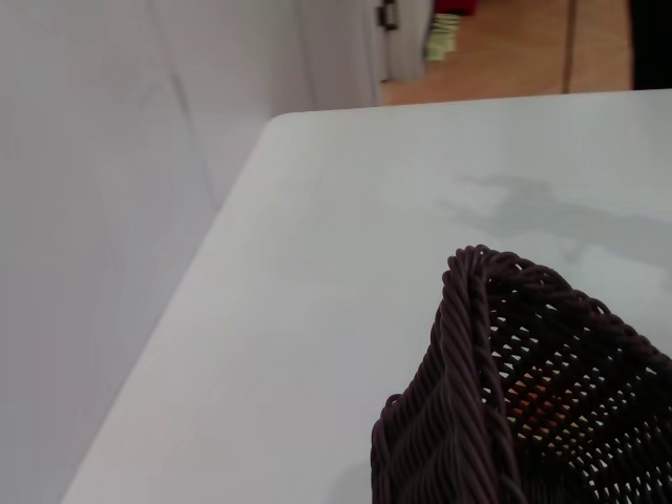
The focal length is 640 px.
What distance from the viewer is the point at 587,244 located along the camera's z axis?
0.569 m

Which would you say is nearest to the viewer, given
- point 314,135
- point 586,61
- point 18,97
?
point 18,97

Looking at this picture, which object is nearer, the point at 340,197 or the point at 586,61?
the point at 340,197

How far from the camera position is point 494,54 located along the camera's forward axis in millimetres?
3064

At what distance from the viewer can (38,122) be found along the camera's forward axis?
1.466 ft

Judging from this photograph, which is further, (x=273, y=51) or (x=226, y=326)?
(x=273, y=51)

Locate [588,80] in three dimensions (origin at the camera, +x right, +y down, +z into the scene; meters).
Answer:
(1.052, -0.709, 2.621)

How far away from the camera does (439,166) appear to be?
2.320 feet

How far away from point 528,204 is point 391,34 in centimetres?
257.2

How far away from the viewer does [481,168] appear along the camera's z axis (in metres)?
0.688

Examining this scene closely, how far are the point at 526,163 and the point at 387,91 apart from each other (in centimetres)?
241.7

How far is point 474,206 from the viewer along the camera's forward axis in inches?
25.26

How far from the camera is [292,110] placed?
987mm

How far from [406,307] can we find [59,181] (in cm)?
29.3

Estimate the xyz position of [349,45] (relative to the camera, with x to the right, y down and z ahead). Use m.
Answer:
(0.044, -0.454, 1.392)

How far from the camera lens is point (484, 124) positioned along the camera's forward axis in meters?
0.755

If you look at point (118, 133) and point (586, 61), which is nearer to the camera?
point (118, 133)

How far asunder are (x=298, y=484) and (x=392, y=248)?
253 millimetres

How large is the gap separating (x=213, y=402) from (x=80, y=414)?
0.326 ft

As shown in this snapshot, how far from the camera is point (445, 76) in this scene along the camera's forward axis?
9.878ft

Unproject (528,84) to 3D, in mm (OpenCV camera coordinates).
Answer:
(862, -737, 2786)

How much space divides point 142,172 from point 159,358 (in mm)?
166

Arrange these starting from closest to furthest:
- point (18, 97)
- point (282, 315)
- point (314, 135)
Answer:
point (18, 97), point (282, 315), point (314, 135)
